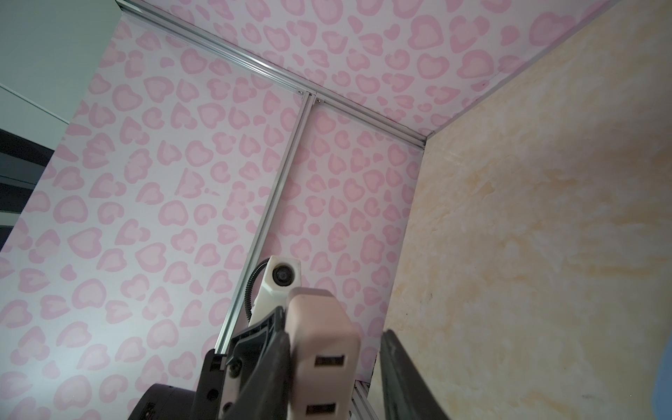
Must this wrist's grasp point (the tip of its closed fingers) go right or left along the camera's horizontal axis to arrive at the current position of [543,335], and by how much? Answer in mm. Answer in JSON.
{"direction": "right", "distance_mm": 253}

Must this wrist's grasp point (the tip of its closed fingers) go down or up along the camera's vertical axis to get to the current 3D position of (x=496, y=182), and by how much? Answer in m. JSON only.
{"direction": "up", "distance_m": 0.099}

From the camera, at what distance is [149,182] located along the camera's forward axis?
0.63m

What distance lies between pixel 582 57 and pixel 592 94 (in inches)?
2.95

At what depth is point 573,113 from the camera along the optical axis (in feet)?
1.09

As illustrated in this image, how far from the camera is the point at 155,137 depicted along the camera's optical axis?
0.65 m

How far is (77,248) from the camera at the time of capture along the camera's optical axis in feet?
1.91

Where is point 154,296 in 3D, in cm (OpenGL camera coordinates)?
(-46.1, -20.5, -60.3)

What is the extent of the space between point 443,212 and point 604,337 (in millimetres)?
333

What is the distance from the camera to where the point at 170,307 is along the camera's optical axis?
60.7 centimetres

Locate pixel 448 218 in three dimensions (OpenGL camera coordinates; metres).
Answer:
(0.253, -0.016, -0.521)

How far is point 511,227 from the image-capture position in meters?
0.37

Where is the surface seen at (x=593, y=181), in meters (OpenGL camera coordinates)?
(0.314, 0.034, -0.284)

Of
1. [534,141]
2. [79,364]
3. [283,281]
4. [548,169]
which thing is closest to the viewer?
[283,281]

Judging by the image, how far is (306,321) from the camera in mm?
95

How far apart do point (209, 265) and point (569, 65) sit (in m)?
0.83

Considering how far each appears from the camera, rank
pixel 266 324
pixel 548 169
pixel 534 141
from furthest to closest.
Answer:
pixel 534 141
pixel 548 169
pixel 266 324

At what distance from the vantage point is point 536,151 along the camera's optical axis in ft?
1.21

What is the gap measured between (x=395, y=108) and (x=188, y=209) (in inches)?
25.98

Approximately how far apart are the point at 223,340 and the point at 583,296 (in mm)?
700

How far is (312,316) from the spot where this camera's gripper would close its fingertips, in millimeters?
13

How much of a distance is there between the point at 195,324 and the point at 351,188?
21.96 inches

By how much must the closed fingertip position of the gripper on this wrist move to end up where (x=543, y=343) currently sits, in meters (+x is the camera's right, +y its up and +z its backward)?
(0.251, -0.097, -0.185)

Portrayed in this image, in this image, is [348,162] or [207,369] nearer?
[207,369]

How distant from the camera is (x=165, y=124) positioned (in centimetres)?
65.9

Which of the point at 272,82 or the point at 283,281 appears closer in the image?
the point at 283,281

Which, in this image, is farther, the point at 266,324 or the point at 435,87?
the point at 435,87
